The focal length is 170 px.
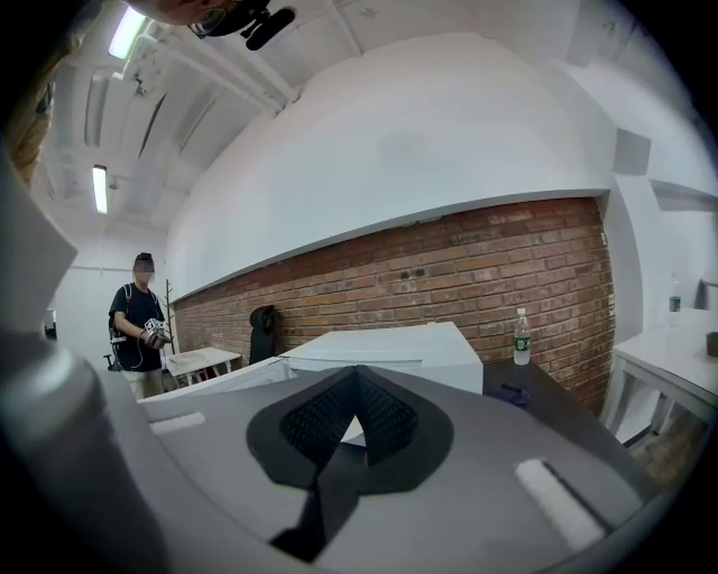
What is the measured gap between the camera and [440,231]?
0.70 meters

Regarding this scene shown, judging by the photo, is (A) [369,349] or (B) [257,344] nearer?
(A) [369,349]

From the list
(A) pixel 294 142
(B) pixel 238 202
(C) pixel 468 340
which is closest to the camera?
(C) pixel 468 340

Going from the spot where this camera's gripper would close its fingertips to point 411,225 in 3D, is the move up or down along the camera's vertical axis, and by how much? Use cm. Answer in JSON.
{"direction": "up", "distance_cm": 32.5}

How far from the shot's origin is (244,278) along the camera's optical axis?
1266 millimetres

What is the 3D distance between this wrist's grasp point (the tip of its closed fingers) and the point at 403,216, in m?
0.66

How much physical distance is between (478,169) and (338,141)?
0.72m

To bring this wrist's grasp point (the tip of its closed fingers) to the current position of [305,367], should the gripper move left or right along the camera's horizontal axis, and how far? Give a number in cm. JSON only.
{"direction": "left", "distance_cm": 12.0}

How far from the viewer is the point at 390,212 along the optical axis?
654mm

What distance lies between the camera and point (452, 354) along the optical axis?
26.3cm

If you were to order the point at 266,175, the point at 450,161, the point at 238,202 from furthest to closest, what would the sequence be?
the point at 238,202
the point at 266,175
the point at 450,161

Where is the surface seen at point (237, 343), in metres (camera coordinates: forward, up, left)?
(1.338, -0.559, 1.143)

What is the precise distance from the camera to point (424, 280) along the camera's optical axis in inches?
28.71

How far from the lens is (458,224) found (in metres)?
0.67

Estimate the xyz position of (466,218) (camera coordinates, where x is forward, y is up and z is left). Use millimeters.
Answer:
(654, 295, -475)

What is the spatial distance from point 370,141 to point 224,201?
1.42 m

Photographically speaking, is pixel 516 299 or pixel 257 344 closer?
pixel 516 299

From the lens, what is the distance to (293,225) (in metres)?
0.86

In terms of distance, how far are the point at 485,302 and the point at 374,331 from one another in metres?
0.50

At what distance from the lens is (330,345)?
1.464ft

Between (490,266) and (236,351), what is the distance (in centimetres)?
203.3

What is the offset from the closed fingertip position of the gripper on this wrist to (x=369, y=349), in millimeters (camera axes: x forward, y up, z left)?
(269, -97, -30)

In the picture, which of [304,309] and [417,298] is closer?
[417,298]

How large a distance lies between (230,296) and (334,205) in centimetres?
134.4

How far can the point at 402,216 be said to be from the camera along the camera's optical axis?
0.65 meters

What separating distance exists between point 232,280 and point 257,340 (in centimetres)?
70.9

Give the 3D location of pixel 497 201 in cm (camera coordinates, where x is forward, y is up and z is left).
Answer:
(52.3, 33.0, -54.8)
